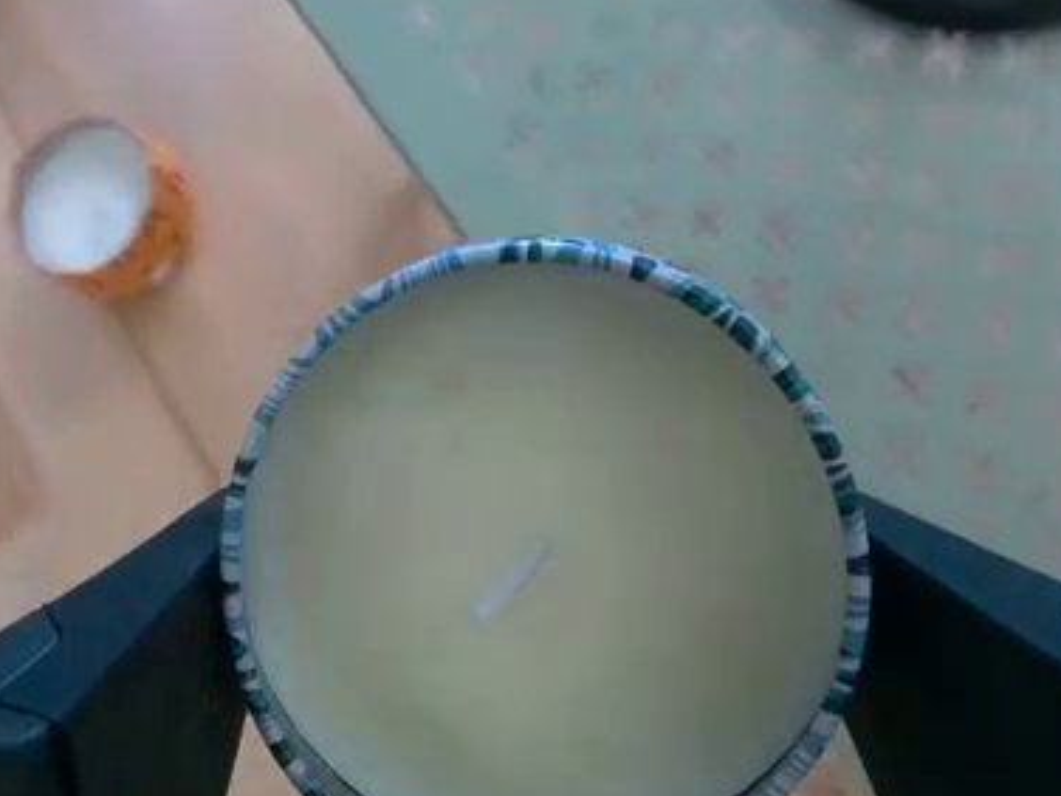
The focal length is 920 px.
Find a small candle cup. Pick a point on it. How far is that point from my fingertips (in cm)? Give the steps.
Where the fingertips would meet: pixel (553, 535), depth ≈ 10.9 cm
Small candle cup: pixel (735, 613), depth ≈ 8.5 cm
Ahead = object depth − fingertip depth = 8.5 − 10.9 = -2.4 cm
Right of the fingertips ≈ 1.5 cm
Down from the fingertips ≈ 0.3 cm
Distance = √(ahead² + right² + down²) = √((-2.4)² + 1.5² + 0.3²) = 2.8 cm
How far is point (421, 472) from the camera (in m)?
0.09
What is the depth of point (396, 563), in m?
0.09
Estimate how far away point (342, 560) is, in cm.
8.8
